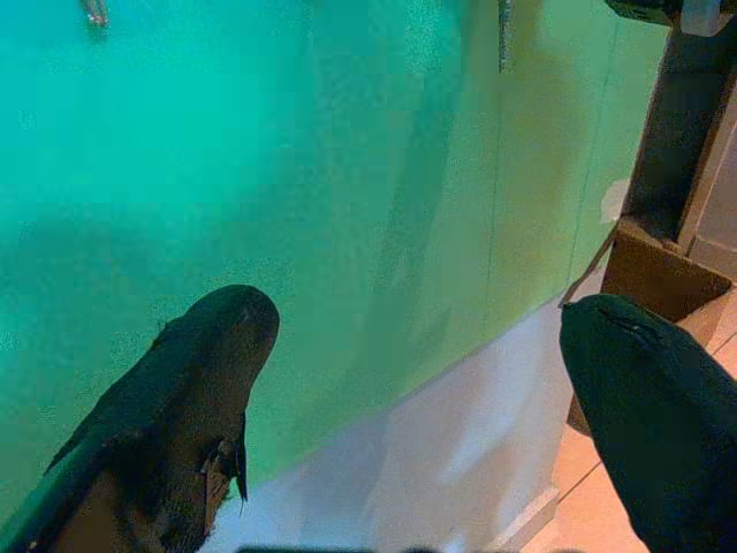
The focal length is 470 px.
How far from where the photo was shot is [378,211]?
9.40 inches

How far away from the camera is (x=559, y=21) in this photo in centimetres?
25.5

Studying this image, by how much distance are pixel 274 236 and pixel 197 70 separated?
7.3 cm

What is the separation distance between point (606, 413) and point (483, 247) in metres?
0.237

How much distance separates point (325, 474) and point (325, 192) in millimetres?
211

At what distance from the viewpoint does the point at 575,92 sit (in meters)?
0.296

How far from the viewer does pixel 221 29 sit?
0.155 meters

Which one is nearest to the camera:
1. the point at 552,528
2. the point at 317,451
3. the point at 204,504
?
the point at 204,504

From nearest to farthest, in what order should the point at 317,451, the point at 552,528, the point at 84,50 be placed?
1. the point at 84,50
2. the point at 317,451
3. the point at 552,528

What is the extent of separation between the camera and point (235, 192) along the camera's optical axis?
18.6 cm

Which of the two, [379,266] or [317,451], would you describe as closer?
[379,266]

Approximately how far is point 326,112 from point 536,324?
1.019 ft

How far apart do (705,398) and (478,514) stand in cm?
61.9

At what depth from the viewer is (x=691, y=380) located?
0.066 m

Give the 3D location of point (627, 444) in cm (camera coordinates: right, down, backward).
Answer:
(4.1, 2.7, -7.6)

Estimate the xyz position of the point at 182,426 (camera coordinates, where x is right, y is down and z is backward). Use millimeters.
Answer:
(-26, 21, -64)

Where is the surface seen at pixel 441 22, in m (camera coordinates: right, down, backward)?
(0.031, -0.114, -0.211)

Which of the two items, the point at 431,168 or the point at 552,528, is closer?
the point at 431,168

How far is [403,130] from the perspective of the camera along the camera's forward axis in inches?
8.85

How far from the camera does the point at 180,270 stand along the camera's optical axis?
18.5cm

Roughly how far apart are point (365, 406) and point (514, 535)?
1.788 feet

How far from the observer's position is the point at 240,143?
0.178 metres
